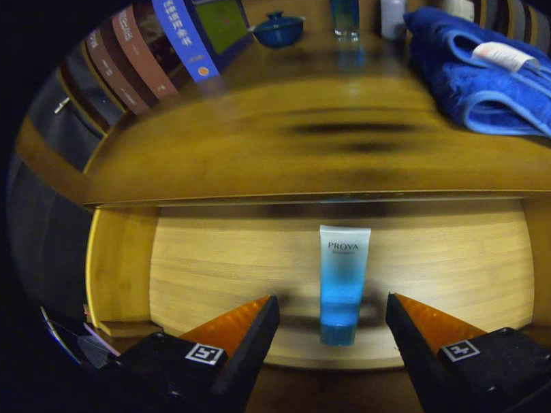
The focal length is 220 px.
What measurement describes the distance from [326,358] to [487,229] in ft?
0.664

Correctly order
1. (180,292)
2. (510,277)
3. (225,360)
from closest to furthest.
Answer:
(225,360), (510,277), (180,292)

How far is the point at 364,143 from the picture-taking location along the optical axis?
0.392 ft

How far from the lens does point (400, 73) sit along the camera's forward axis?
14.3cm

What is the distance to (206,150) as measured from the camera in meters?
0.156

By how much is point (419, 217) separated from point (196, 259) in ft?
0.739

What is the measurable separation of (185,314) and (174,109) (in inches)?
10.09

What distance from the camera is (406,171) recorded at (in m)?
0.105

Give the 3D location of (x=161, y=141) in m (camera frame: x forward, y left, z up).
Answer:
(0.186, 0.113, 0.070)

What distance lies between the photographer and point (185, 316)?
208 millimetres

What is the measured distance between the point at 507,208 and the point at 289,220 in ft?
0.733

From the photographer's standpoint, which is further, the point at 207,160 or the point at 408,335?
the point at 207,160

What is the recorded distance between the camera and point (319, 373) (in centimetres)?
14.3

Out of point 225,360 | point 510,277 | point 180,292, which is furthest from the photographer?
point 180,292

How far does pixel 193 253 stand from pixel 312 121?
190 millimetres

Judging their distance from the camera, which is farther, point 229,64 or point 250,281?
point 229,64

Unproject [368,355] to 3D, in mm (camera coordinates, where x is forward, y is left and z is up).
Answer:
(137, -68, -147)

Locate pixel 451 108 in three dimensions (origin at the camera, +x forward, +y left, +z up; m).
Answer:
(0.097, -0.108, 0.077)

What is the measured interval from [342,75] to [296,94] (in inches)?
1.98

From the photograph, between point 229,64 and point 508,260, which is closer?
point 508,260

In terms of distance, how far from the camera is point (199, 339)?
0.279 feet

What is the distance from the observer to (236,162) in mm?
141

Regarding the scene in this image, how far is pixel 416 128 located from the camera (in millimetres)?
113
